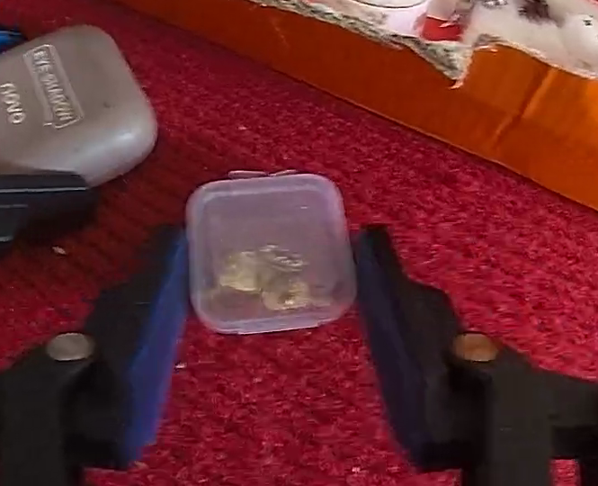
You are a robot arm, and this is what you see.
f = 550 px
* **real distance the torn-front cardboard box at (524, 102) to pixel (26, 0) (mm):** 163
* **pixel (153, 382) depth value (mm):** 83
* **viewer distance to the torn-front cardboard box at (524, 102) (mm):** 102
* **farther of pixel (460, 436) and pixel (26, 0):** pixel (26, 0)
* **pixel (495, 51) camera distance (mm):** 91
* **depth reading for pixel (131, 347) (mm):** 81
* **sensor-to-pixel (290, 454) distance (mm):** 111
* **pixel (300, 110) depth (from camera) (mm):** 149
